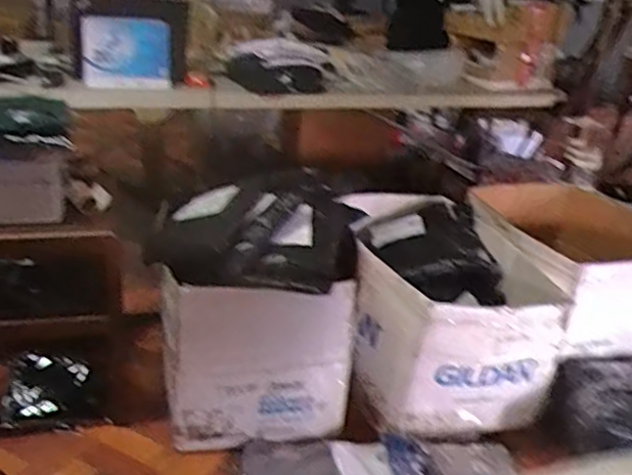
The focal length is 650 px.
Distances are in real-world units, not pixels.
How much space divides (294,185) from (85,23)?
71.3 centimetres

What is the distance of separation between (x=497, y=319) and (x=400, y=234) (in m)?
0.551

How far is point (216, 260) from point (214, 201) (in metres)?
0.178

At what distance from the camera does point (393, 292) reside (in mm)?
1703

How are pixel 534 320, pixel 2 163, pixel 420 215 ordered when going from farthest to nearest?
pixel 420 215 → pixel 534 320 → pixel 2 163

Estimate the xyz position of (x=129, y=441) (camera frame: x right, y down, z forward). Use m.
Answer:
(-0.479, 0.523, 1.676)

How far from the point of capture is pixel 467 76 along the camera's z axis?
8.152ft

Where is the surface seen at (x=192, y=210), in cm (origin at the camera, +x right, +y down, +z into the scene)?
(-31.2, -6.9, 165.2)

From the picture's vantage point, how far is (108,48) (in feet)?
5.926

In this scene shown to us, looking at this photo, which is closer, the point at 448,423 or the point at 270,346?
the point at 270,346

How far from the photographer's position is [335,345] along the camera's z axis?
64.02 inches

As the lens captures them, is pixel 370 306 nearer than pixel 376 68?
Yes

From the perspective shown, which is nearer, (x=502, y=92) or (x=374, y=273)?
(x=374, y=273)

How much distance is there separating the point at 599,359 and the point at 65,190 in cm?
152.8

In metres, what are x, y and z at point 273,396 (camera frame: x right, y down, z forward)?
(-0.107, 0.401, 1.646)

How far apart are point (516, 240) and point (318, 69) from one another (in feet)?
2.738

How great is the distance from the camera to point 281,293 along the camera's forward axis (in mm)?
1490

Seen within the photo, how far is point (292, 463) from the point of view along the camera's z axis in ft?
5.483

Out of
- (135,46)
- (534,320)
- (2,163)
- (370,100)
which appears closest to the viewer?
(2,163)

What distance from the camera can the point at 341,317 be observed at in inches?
61.99

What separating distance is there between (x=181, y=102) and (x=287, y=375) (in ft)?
2.869

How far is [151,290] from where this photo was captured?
2.132 m

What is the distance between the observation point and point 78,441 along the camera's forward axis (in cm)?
168.8
